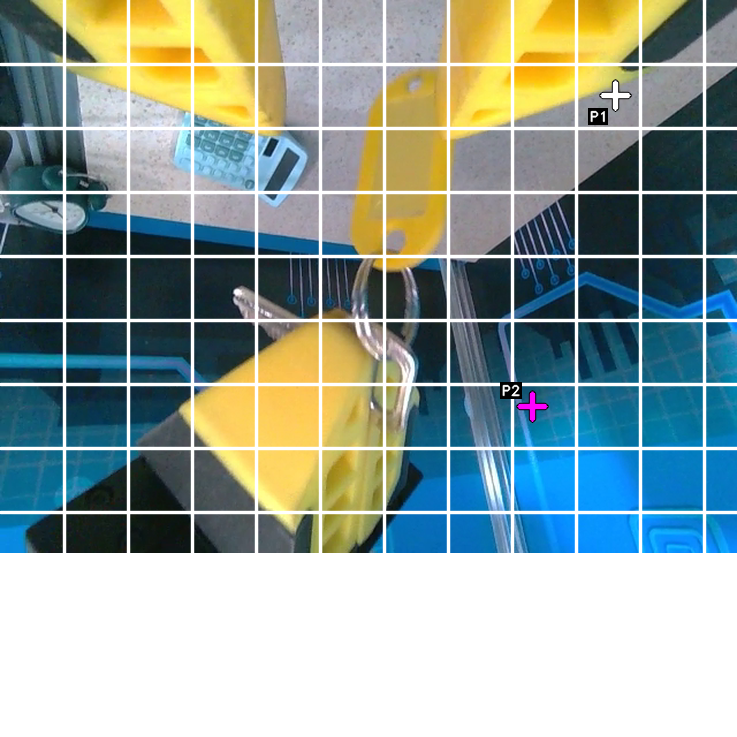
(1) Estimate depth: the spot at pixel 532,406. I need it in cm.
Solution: I'd say 77.5 centimeters.
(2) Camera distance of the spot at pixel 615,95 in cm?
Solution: Roughly 55.8 centimeters from the viewpoint.
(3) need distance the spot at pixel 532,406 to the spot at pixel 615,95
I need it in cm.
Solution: I get 50.2 centimeters.
